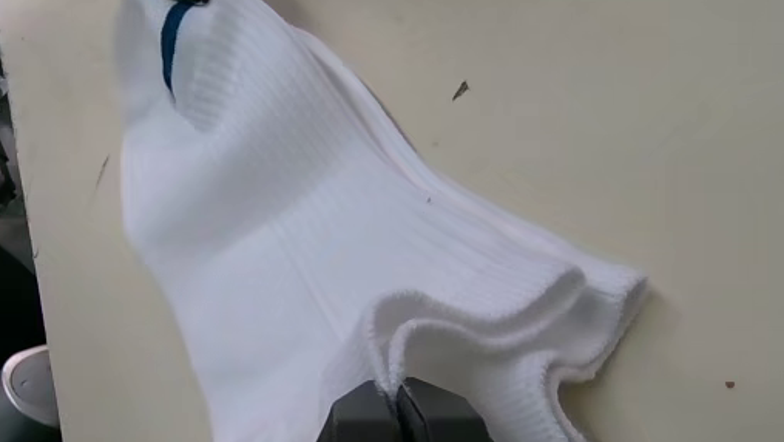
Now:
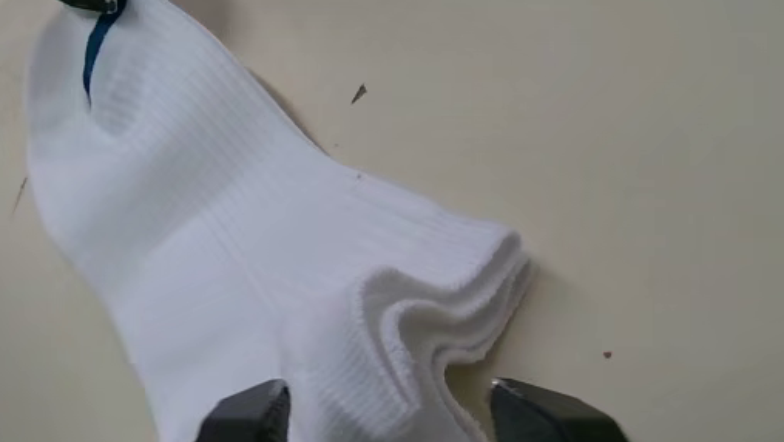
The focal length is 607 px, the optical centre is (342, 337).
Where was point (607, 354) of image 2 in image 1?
[729, 384]
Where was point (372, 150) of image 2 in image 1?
[472, 153]
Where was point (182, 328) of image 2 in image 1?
[271, 322]
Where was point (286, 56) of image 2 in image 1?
[381, 49]
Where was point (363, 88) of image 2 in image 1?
[465, 85]
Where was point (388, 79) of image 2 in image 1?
[491, 79]
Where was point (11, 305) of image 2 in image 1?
[91, 283]
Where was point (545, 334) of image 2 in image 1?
[657, 359]
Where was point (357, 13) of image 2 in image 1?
[459, 8]
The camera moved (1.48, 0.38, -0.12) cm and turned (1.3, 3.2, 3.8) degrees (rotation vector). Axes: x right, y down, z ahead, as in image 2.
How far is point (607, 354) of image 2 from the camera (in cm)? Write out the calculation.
In image 1: (729, 384)
Lens distortion: small
Corrected for the turn = (729, 384) rotated by (-1.3, -3.2, -3.8) degrees = (686, 372)
Disparity in x = 686 - 607 = 79 px
Pixels from centre = 686 - 342 = 344 px
Depth = (focal length * move right - pixels from centre * move ahead) / disparity = (607 * 1.48 - 344 * (-0.12)) / 79 = (898.36 - (-41.28)) / 79 = 939.64 / 79 = 11.9 cm
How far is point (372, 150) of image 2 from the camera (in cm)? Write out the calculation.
In image 1: (472, 153)
Lens distortion: small
Corrected for the turn = (472, 153) rotated by (-1.3, -3.2, -3.8) degrees = (424, 163)
Disparity in x = 424 - 372 = 52 px
Pixels from centre = 424 - 342 = 82 px
Depth = (focal length * move right - pixels from centre * move ahead) / disparity = (607 * 1.48 - 82 * (-0.12)) / 52 = (898.36 - (-9.84)) / 52 = 908.2 / 52 = 17.5 cm
